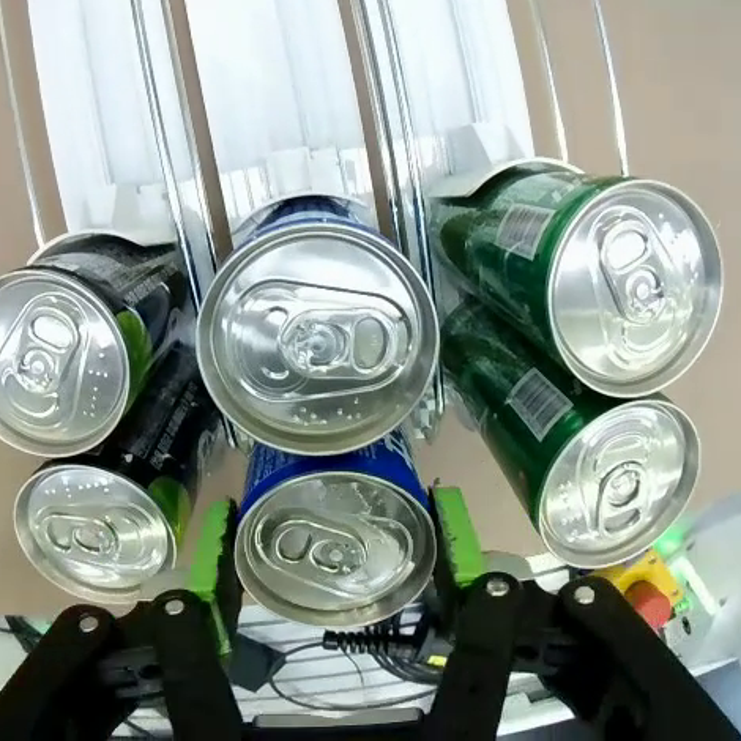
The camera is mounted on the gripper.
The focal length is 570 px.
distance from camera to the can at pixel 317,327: 4.6 inches
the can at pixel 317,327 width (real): 2.0 inches
